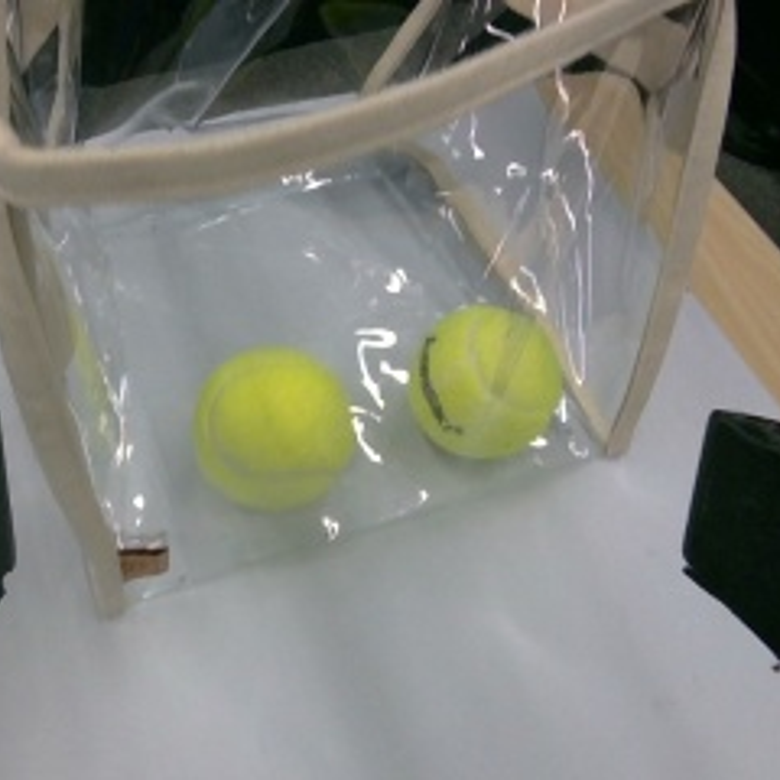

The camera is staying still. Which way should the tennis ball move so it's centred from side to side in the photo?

Right

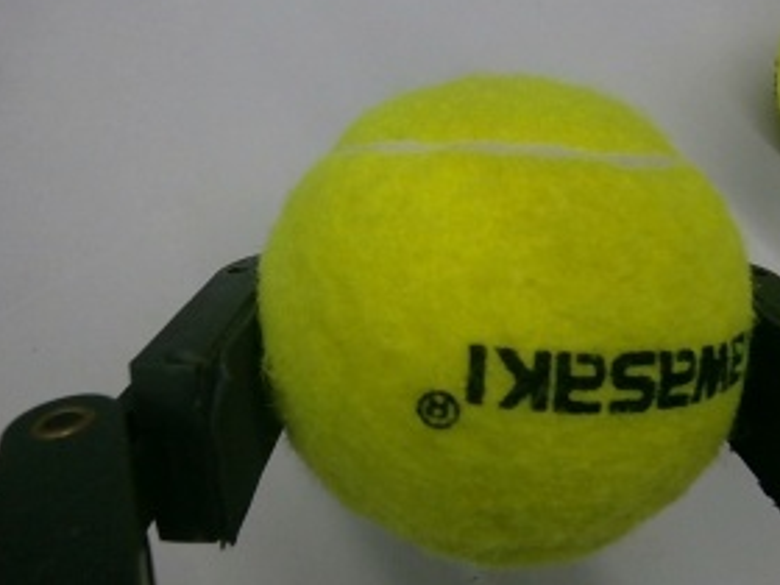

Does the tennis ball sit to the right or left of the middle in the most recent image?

Right

